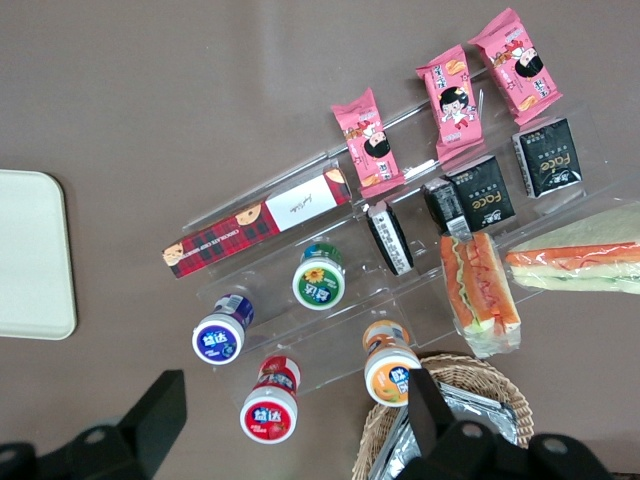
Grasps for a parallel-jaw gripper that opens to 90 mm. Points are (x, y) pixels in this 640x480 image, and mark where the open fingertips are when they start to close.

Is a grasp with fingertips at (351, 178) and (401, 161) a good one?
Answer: No

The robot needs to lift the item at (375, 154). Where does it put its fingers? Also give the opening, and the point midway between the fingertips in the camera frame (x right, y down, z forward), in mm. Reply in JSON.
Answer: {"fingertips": [[335, 136], [385, 119]], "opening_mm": 67, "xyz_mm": [46, -145, 496]}

